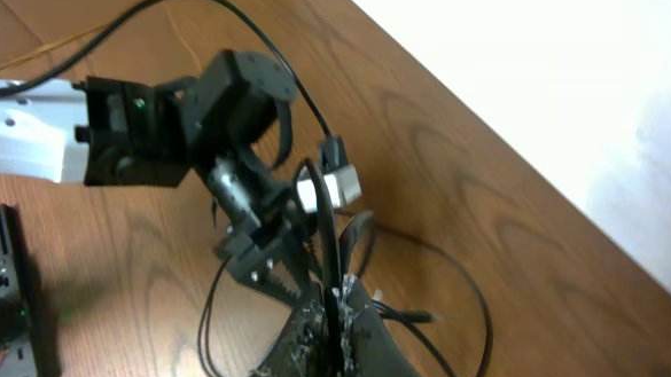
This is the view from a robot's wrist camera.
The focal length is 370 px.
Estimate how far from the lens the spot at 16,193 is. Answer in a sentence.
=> It's about 61.9 cm away.
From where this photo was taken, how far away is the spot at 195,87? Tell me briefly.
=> 30.2 cm or so.
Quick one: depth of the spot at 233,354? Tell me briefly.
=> Somewhere near 48.7 cm.
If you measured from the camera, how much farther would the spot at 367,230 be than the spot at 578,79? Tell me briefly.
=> By about 11.5 cm.
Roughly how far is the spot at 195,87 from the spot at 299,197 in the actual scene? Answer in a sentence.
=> It comes to 12.5 cm.
